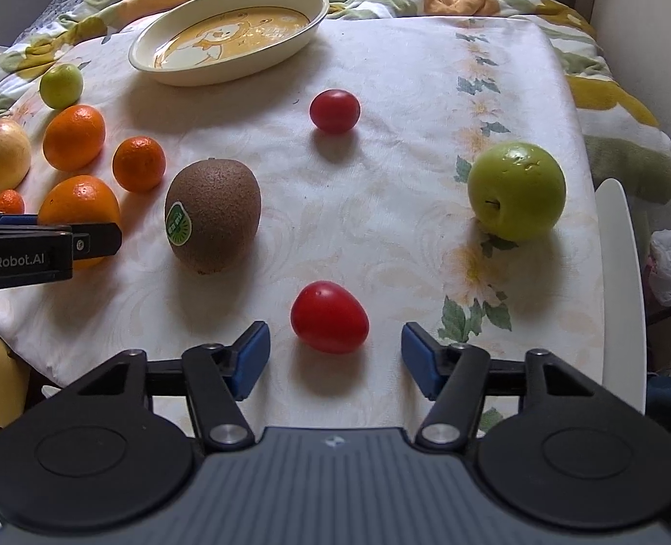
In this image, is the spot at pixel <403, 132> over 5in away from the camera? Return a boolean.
true

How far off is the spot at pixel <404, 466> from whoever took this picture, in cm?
5.1cm

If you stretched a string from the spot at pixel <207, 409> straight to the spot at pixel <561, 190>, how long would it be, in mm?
174mm

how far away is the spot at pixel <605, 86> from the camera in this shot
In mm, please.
380mm

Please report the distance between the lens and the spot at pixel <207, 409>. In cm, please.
6.7cm

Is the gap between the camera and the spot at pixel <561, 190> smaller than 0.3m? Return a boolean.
true

